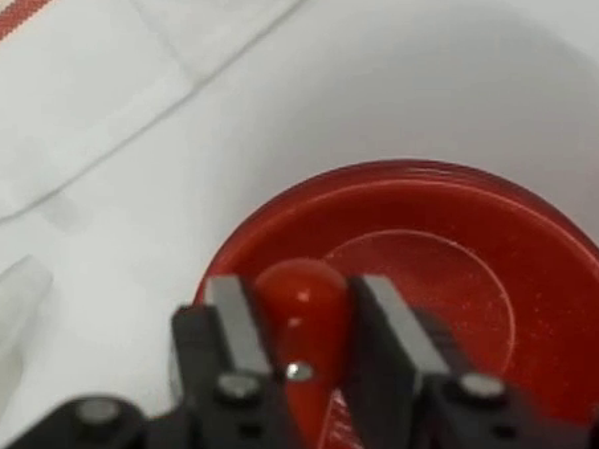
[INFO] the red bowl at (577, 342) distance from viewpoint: 15.3 inches
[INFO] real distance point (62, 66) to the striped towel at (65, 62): 0.1 inches
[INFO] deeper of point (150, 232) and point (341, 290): point (150, 232)
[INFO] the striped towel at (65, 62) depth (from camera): 16.4 inches
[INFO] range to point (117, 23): 16.1 inches
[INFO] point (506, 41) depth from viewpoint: 15.9 inches
